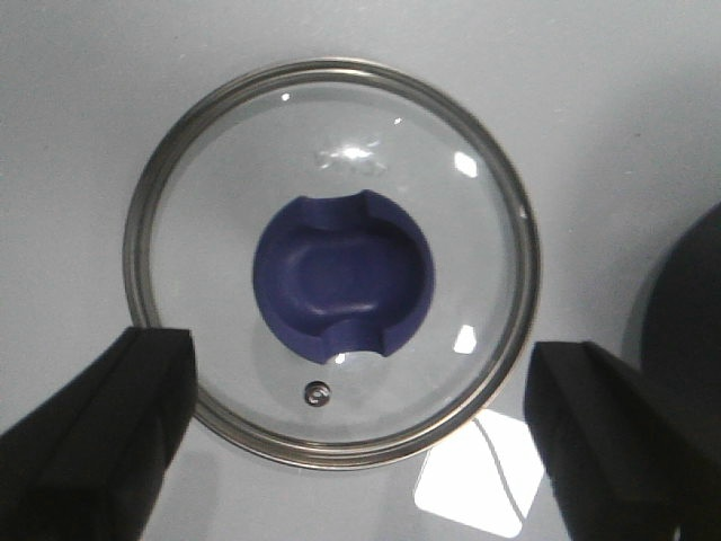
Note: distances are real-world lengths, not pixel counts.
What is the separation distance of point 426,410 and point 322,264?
0.309 ft

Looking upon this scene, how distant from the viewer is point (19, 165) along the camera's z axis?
0.758 feet

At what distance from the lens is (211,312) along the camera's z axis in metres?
0.237

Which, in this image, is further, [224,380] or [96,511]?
[224,380]

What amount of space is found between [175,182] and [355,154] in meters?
0.078

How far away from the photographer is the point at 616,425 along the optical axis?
82 millimetres

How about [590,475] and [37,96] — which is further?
[37,96]

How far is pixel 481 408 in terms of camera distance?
242mm

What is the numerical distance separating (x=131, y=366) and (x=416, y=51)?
0.637ft

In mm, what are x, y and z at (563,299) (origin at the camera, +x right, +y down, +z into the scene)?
(90, 24, 246)

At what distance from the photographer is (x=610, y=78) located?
0.247 metres

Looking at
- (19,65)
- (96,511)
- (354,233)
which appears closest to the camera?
(96,511)

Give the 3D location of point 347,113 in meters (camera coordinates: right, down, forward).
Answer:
(-0.006, -0.057, 0.239)

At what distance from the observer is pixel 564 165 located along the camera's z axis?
0.806 feet

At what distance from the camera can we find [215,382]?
0.781 feet

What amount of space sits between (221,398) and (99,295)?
0.067 metres

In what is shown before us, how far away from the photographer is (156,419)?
3.26 inches

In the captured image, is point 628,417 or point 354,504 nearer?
point 628,417

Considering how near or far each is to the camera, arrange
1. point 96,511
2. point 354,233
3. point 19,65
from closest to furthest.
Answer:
point 96,511, point 354,233, point 19,65

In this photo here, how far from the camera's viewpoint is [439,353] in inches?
9.58

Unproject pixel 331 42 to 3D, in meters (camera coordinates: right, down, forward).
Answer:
(-0.013, -0.088, 0.239)

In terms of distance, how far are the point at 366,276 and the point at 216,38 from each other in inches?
4.91

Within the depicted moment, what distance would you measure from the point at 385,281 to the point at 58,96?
159 mm
